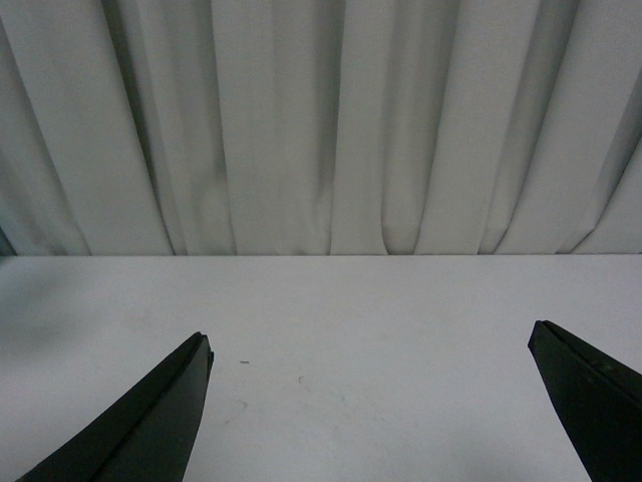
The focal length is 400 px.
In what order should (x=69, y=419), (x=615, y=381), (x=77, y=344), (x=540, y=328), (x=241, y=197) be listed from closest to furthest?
(x=615, y=381)
(x=540, y=328)
(x=69, y=419)
(x=77, y=344)
(x=241, y=197)

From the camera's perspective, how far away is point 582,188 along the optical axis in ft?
1.723

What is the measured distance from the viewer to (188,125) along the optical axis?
503 mm

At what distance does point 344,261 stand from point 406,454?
1.023 ft

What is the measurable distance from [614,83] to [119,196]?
2.075 ft

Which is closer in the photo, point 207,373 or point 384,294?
point 207,373

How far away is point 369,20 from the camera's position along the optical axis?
0.410 m

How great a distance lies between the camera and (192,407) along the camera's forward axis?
0.290ft

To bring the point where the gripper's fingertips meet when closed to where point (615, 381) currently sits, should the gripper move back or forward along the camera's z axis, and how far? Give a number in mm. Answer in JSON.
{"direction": "back", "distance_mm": 26}

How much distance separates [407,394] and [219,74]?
39.9cm

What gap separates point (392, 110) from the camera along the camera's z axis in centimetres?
48.1

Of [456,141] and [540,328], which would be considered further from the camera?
[456,141]

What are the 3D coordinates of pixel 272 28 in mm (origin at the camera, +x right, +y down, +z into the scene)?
(-53, -233, 425)

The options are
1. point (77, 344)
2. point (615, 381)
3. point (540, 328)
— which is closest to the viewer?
point (615, 381)

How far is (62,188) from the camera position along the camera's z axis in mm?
563

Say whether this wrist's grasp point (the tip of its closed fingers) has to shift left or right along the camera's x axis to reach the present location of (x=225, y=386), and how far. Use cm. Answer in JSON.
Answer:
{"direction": "left", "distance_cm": 10.7}

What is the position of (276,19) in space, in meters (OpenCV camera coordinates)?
(-0.048, -0.240, 0.421)

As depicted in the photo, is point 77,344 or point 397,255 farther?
point 397,255

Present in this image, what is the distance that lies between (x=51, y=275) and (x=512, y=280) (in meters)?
0.671

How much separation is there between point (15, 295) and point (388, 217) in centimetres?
53.2

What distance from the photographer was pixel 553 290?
53.9 centimetres

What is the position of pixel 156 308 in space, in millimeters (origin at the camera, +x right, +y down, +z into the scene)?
(-214, 82, 519)

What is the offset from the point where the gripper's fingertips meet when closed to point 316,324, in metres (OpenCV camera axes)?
(-0.014, 0.074, 0.386)

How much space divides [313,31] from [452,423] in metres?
0.422

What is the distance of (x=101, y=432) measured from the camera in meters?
0.067

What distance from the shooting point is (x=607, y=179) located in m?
0.537

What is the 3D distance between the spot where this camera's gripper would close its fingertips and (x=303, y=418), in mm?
309
